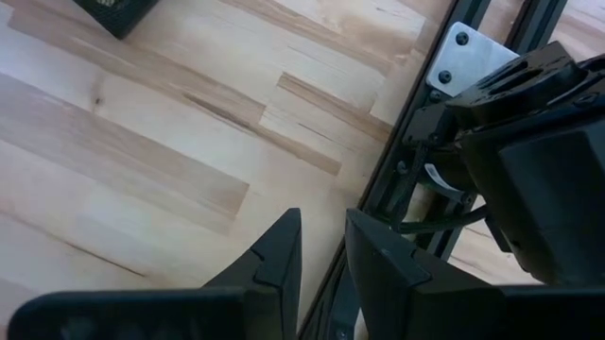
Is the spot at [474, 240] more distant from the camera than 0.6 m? Nope
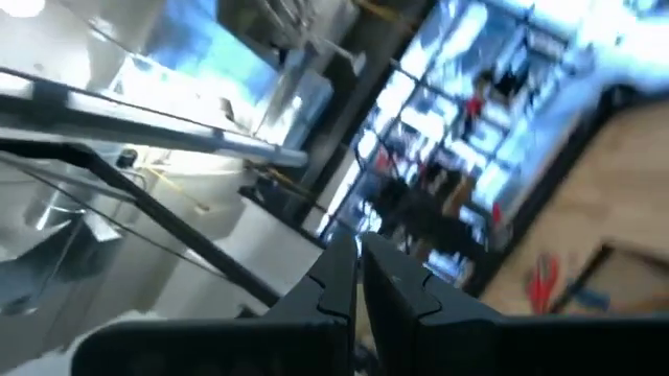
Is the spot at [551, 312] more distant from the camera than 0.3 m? Yep
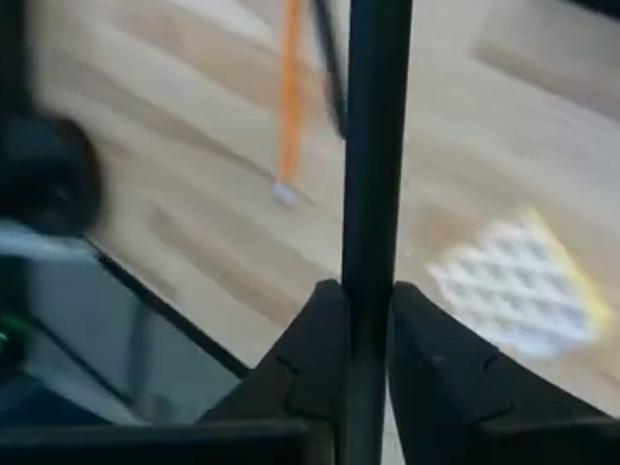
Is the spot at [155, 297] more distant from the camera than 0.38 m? Yep
